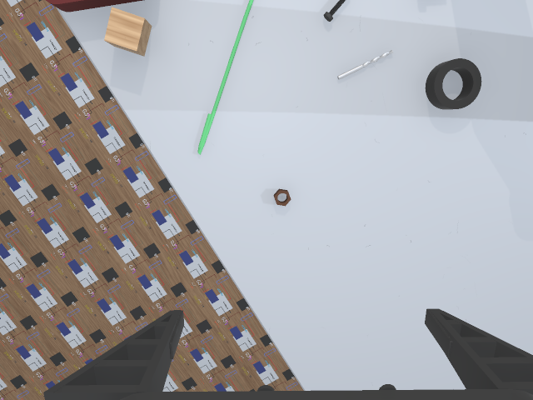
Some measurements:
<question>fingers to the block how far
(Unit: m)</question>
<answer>0.307</answer>
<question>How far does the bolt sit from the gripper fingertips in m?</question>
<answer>0.323</answer>
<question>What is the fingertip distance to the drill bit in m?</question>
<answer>0.308</answer>
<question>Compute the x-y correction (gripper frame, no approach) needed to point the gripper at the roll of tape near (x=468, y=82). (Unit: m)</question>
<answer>right 0.194 and up 0.095</answer>
